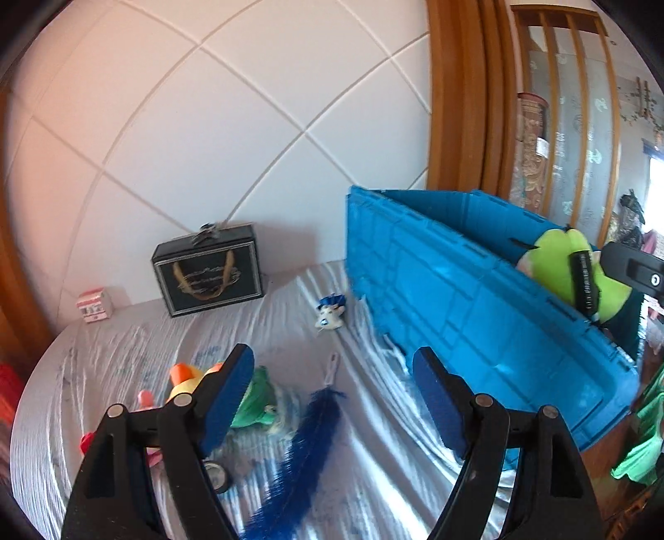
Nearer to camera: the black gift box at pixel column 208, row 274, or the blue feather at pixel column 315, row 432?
The blue feather
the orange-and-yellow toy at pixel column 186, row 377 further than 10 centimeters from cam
Yes
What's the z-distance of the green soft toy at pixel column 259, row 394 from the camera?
About 34.5 centimeters
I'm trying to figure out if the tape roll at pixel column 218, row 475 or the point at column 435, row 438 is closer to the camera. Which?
The tape roll at pixel column 218, row 475
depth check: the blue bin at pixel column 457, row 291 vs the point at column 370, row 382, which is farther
The point at column 370, row 382
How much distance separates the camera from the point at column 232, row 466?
About 29.0 centimeters
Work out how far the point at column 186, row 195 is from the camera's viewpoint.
About 57.6 centimeters
